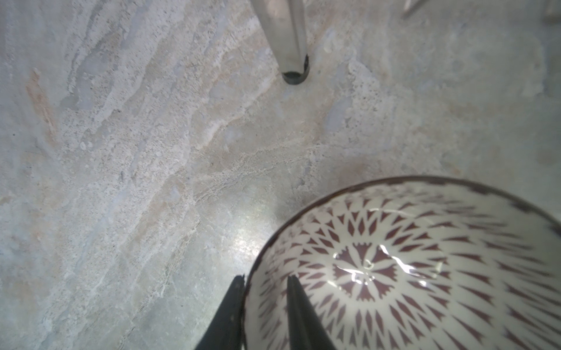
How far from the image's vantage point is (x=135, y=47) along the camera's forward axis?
13.5 centimetres

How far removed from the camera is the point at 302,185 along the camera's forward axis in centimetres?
12.4

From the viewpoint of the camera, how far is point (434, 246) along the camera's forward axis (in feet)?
0.29

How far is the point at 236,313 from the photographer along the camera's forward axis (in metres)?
0.07

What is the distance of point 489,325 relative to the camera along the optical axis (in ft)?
0.27

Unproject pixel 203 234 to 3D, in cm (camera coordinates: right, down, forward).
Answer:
(-4.6, 4.1, 14.5)

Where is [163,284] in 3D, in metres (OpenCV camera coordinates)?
(-0.083, 0.084, 0.161)

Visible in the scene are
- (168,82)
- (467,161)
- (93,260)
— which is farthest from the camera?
(93,260)

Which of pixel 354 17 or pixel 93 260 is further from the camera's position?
pixel 93 260

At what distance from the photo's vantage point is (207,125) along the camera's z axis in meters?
0.13

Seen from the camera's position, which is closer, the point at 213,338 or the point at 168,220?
the point at 213,338

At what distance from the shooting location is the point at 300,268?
0.336 ft

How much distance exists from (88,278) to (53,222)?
58 mm

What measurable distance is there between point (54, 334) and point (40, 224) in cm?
11.5

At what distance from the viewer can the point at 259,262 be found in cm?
8.3

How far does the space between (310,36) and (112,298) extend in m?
0.25

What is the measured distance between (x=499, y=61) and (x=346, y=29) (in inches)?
2.87

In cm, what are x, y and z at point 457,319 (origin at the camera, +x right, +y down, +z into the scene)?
(8.5, 6.0, 8.7)

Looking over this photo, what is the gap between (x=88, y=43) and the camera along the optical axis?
0.467ft

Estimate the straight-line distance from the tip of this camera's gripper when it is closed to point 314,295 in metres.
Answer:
0.03

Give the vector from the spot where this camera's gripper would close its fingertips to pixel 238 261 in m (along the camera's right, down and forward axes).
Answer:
(-0.018, 0.008, 0.047)

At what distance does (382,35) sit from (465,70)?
0.04 metres

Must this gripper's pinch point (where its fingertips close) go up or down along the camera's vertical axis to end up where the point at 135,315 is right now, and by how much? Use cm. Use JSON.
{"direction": "down", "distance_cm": 6.6}

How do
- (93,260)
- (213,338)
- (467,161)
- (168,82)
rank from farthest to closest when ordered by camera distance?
(93,260), (168,82), (467,161), (213,338)

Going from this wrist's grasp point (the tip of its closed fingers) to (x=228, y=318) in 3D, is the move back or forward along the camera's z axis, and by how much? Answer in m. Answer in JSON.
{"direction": "back", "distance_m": 0.027}

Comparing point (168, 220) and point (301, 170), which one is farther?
point (168, 220)

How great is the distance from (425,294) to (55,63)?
0.28 meters
